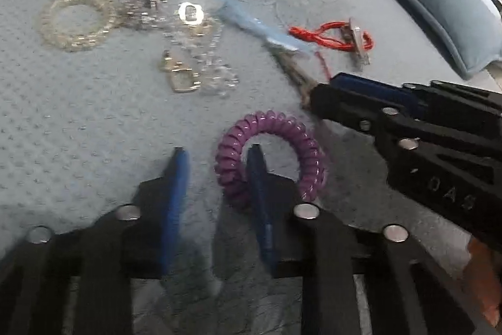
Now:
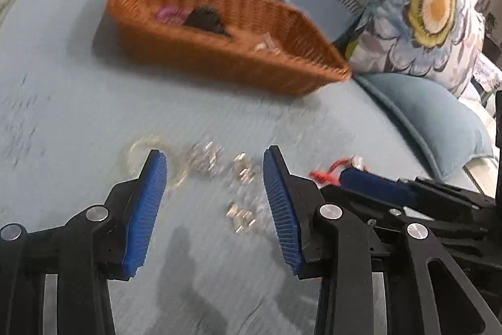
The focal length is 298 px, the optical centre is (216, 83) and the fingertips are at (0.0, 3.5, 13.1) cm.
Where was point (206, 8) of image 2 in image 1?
out of view
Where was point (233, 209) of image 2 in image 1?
[169, 60]
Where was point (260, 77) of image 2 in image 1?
out of view
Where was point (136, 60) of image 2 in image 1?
out of view
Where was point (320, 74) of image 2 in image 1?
out of view
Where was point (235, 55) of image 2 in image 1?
out of view
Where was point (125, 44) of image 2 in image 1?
out of view
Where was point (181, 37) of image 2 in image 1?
out of view
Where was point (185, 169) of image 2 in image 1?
[111, 18]
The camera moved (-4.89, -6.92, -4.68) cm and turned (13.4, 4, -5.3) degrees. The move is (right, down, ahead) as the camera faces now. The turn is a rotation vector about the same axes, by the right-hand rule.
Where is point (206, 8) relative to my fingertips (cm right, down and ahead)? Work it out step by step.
Match in image 1: out of view, so can't triangulate
Depth by eye ≈ 32.1 cm
Right of the camera ≈ -1.2 cm
Down from the camera ≈ -8.2 cm
Offset = (right, down, depth) - fingertips = (-1.2, -8.2, 32.1) - (0.0, 3.5, 13.1) = (-1.2, -11.7, 19.0) cm
Between the fingers? no
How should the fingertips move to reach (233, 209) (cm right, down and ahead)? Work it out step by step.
Match in image 1: (169, 60)
Lens distortion: small
Corrected for the turn = (169, 60) rotated by (-13.4, -4, 5.3) degrees = (146, 125)
Shift in x = 146 - 233 = -87 px
Pixels from centre = 146 - 216 = -70 px
Depth = (focal length × move right - pixels from centre × move ahead) / shift = (298 × (-4.89) - (-70) × (-4.68)) / (-87) = (-1457.22 - 327.6) / (-87) = -1784.82 / (-87) = 20.5 cm
Right of the camera ≈ 1.2 cm
Down from the camera ≈ 9.3 cm
Offset = (right, down, depth) - fingertips = (1.2, 9.3, 20.5) - (0.0, 3.5, 13.1) = (1.2, 5.8, 7.4) cm
Between the fingers? no
